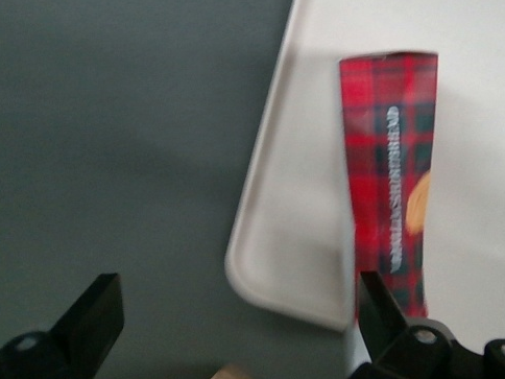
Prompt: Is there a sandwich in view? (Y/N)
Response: N

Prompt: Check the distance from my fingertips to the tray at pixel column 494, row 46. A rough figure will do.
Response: 213 mm, roughly.

